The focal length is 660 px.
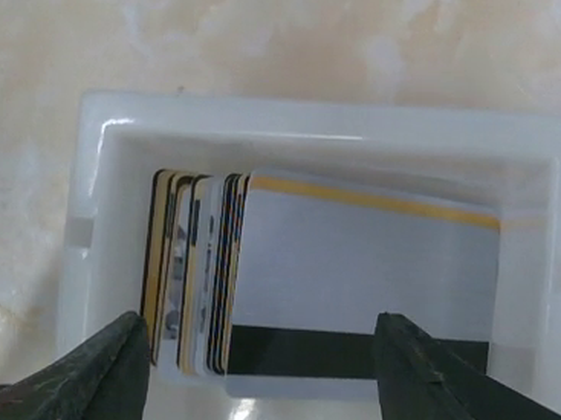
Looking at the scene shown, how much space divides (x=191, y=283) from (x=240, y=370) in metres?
0.027

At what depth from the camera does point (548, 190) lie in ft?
0.466

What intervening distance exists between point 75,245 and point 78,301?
0.014m

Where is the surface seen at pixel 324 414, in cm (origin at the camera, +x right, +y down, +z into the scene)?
(1.5, 6.9, 22.0)

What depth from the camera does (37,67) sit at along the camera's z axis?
251mm

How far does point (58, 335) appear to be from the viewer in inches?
6.27

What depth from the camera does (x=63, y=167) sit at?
246 millimetres

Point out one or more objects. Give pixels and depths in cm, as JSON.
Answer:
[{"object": "credit cards", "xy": [193, 268], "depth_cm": 17.8}, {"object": "white tray", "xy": [321, 115], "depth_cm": 15.1}]

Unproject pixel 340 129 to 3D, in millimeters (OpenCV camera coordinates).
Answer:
(13, -18, 151)

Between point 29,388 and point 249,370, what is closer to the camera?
point 29,388

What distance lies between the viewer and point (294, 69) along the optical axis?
0.765 feet

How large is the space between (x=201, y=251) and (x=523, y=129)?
0.086m

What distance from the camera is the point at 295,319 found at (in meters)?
0.174

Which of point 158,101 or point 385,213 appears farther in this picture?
point 385,213

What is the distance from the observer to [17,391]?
0.320 ft

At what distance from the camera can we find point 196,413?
228 mm

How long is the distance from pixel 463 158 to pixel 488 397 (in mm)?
68

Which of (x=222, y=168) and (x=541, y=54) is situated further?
(x=541, y=54)
